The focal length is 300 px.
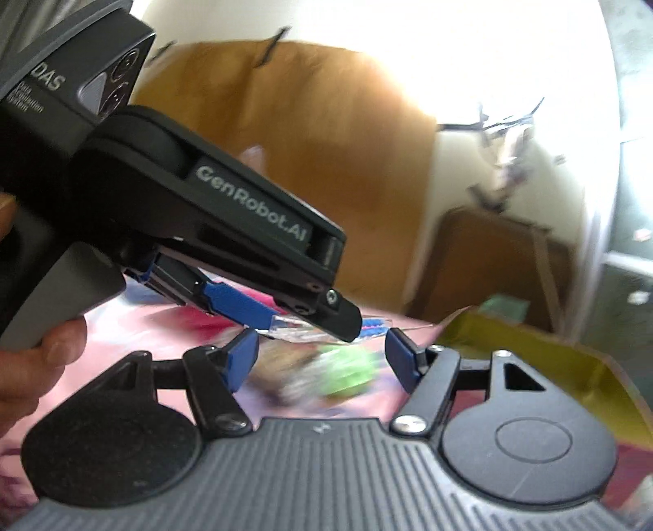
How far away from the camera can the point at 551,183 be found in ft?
1.800

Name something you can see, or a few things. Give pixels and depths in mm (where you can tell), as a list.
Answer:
- clear pack (294,327)
- tin box (531,351): 445 mm

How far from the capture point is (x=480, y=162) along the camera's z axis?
567 millimetres

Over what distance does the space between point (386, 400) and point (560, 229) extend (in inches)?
24.30

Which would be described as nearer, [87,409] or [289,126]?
[87,409]

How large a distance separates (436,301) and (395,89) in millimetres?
464

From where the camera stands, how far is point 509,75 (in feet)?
1.699

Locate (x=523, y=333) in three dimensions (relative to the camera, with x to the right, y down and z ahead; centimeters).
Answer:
(37.2, 13.2, 45.6)

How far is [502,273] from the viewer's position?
574mm

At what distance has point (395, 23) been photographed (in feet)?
1.752

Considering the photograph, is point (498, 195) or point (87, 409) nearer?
point (87, 409)

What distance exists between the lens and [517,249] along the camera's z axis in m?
0.561

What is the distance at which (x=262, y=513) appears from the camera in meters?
0.033

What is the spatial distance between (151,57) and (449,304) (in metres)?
1.015

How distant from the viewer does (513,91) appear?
524mm

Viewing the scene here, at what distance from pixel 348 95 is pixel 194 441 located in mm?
656

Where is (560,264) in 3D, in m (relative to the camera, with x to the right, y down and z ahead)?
(0.570, 0.008, 0.556)
